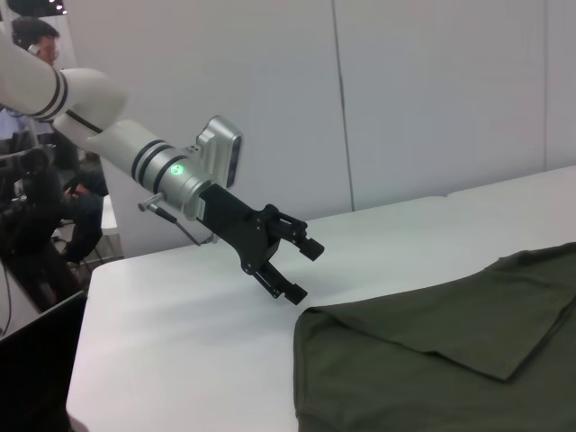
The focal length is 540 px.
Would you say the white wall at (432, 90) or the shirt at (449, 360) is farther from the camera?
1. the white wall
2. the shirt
1
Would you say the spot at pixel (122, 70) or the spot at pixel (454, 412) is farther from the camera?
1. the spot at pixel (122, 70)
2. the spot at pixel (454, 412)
1
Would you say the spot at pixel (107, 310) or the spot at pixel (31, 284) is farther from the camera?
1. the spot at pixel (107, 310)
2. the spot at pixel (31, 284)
2
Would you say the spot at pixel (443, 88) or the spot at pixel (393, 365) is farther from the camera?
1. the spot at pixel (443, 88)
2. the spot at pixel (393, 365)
1
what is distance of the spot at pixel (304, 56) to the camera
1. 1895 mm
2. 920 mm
2
